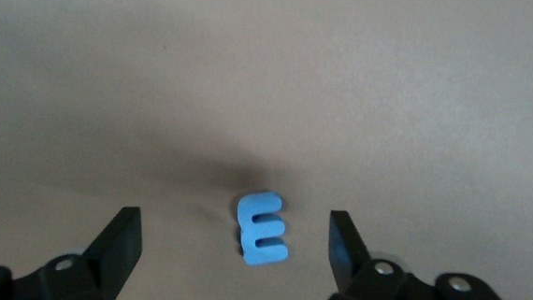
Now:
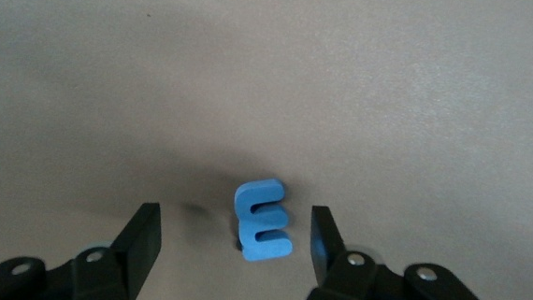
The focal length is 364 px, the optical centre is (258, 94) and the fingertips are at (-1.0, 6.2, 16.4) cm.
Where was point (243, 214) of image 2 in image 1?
[245, 223]
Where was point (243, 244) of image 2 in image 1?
[244, 249]
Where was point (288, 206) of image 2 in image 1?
[285, 216]
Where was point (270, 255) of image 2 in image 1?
[268, 260]
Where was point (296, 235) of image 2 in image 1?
[292, 242]
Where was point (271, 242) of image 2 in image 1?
[269, 248]
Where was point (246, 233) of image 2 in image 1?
[247, 239]
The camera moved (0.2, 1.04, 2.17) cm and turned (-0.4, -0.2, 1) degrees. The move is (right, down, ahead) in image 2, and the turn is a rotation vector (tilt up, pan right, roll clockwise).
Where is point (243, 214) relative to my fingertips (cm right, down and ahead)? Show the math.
Same point in image 1: (245, 223)
Lens distortion: small
Corrected for the turn = (245, 223) rotated by (0.4, 0.2, -1) degrees = (249, 220)
Shift in x = 249 − 243 = 6 px, too small to triangulate
Estimated depth ≈ 16.8 cm
Right of the camera = (x − centre x) × depth / focal length = (243 − 258) × 16.8 / 364 = -0.7 cm
Down from the camera = (y − centre y) × depth / focal length = (214 − 94) × 16.8 / 364 = 5.5 cm
Offset = (right, down, depth) − fingertips = (-0.7, 5.5, 16.8) − (-1.0, 6.2, 16.4) = (0.3, -0.7, 0.4) cm
Between the fingers? yes
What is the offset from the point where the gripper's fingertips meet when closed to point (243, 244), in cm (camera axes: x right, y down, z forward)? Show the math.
Same point in image 1: (244, 249)
Lens distortion: small
Corrected for the turn = (244, 249) rotated by (0.4, 0.2, -1) degrees = (248, 246)
Shift in x = 248 − 243 = 5 px, too small to triangulate
Estimated depth ≈ 17.0 cm
Right of the camera = (x − centre x) × depth / focal length = (243 − 258) × 17.0 / 364 = -0.7 cm
Down from the camera = (y − centre y) × depth / focal length = (244 − 94) × 17.0 / 364 = 7.0 cm
Offset = (right, down, depth) − fingertips = (-0.7, 7.0, 17.0) − (-1.0, 6.2, 16.4) = (0.3, 0.8, 0.6) cm
Between the fingers? maybe
